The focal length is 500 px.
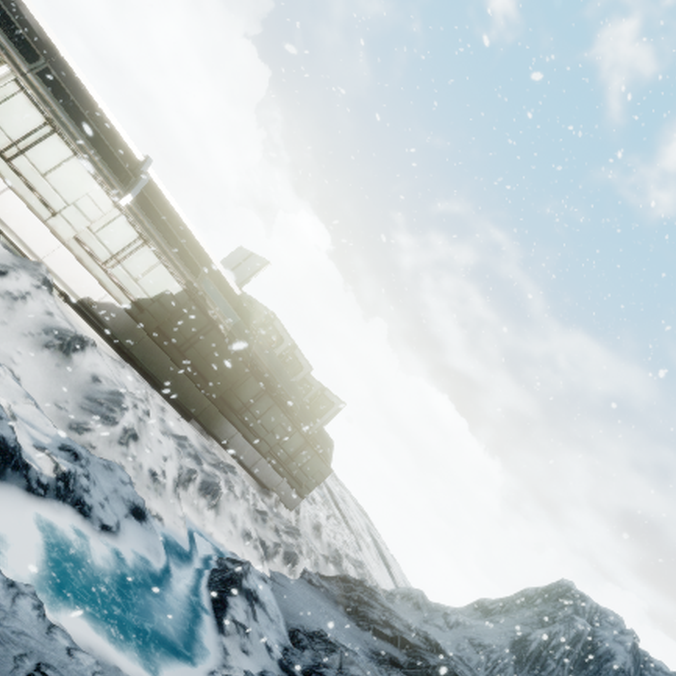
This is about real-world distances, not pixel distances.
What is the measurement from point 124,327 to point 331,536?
2170 cm

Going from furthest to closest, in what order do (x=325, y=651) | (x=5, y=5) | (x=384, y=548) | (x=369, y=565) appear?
(x=384, y=548)
(x=369, y=565)
(x=5, y=5)
(x=325, y=651)

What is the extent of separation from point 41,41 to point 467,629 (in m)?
35.0

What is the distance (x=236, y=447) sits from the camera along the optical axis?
19210 millimetres

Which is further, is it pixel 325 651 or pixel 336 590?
pixel 336 590

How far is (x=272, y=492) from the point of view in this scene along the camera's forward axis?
21.0 meters

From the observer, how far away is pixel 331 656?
11.0 m

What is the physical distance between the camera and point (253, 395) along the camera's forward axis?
18789 mm

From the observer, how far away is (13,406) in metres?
7.97

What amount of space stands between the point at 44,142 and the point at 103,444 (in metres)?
7.99

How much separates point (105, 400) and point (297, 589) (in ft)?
29.3

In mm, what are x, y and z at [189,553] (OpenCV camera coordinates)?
(-3204, 4613, 10832)

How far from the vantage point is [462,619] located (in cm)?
3193

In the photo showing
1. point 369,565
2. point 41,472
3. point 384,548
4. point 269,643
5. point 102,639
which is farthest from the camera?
point 384,548

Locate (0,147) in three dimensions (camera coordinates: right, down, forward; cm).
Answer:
(-823, -466, 1201)

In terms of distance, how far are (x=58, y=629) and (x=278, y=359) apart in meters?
14.8

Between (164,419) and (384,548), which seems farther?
(384,548)

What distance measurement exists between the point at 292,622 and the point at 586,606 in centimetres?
2749

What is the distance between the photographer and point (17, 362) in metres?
9.11

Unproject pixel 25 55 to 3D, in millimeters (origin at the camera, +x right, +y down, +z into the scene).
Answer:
(-10113, -9148, 15855)

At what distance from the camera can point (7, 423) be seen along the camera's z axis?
6.47 m

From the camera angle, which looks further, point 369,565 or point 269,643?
point 369,565

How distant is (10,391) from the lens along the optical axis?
27.0 ft
